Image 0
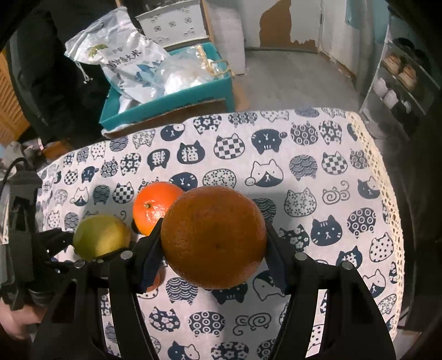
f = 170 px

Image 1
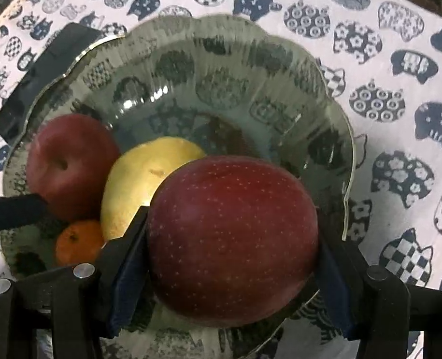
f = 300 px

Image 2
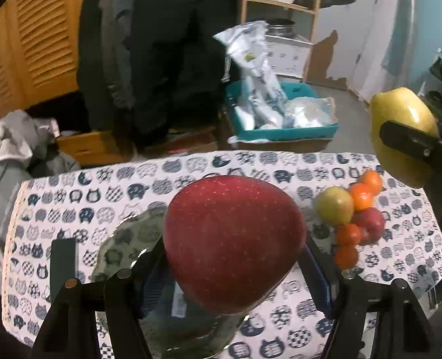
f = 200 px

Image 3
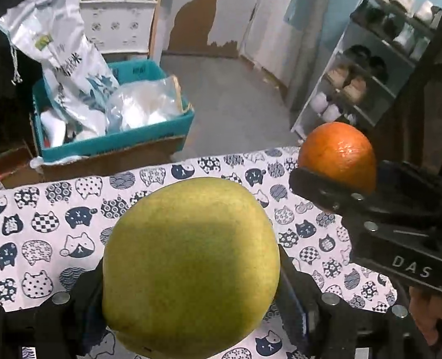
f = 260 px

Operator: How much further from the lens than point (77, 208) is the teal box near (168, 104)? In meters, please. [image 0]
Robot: Depth difference is 0.131 metres.
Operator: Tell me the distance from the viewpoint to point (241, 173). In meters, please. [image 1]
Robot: 0.097 metres from the camera.
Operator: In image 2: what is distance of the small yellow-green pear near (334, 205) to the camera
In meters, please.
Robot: It's 0.322 metres away.
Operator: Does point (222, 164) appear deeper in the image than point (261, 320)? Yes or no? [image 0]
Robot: yes
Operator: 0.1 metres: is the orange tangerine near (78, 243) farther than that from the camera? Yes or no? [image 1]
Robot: yes
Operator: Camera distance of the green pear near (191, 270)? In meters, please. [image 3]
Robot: About 0.074 metres from the camera.
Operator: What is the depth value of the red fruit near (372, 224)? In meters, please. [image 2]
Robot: It's 0.289 metres away.
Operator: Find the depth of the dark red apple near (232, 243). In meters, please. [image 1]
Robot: Its depth is about 0.086 metres.
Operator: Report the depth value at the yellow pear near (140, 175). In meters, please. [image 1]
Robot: Close to 0.153 metres.
